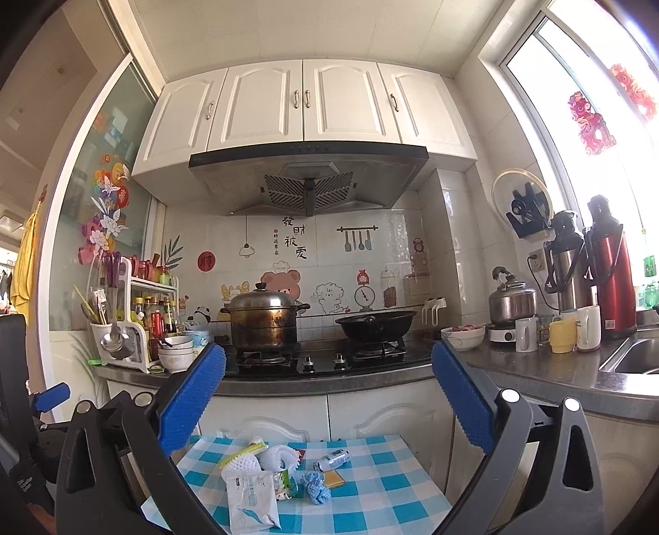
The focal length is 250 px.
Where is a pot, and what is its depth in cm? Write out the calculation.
Position in the image: (264, 316)
Opposite edges: (229, 305), (297, 338)
Span in pixels = √((297 - 229)² + (338 - 305)²) = 76 px
Real span ≈ 27.4 cm
Distance = focal length × real span / span in pixels = 250 × 27.4 / 76 = 90.1 cm
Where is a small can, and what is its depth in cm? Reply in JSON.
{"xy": [330, 461], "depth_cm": 47.1}
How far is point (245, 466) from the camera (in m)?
0.39
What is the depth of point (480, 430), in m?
0.07
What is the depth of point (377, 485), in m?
0.40
